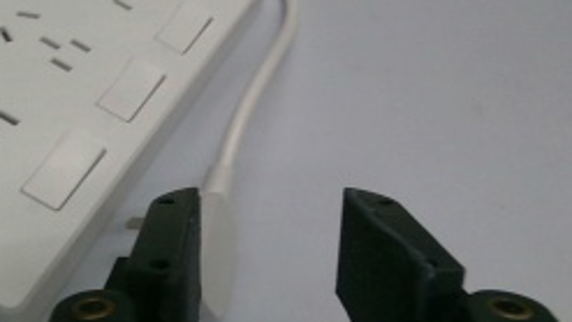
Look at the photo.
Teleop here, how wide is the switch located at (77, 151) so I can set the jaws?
0.6 inches.
